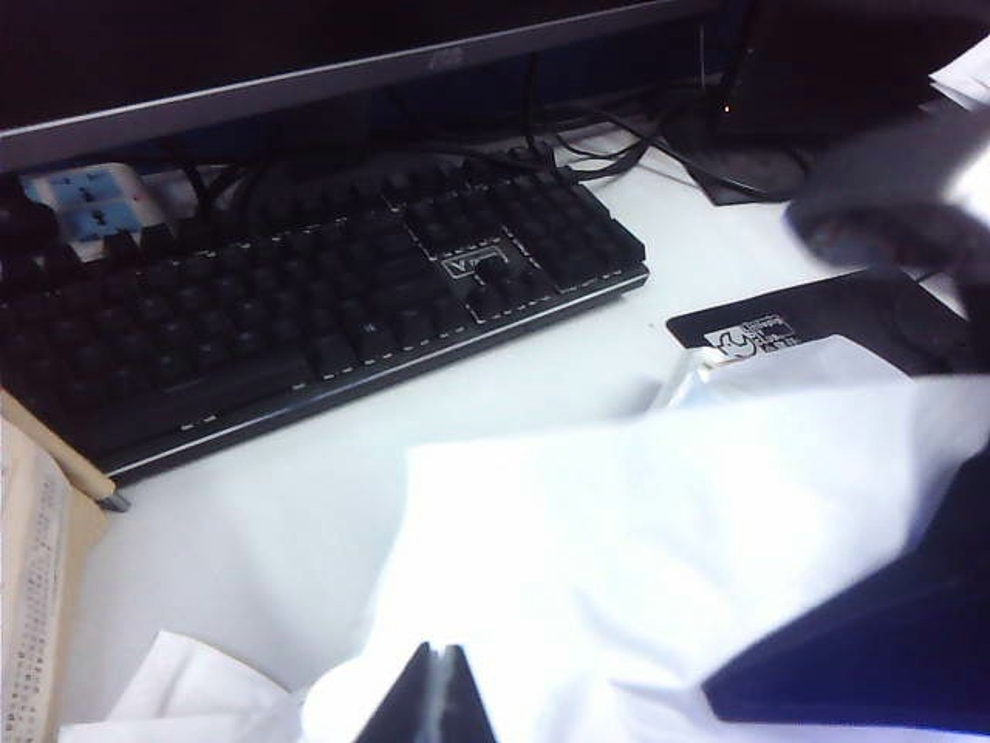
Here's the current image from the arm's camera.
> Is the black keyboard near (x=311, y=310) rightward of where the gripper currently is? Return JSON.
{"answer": false}
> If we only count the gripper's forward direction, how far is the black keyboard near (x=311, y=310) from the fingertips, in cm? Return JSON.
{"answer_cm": 28.1}
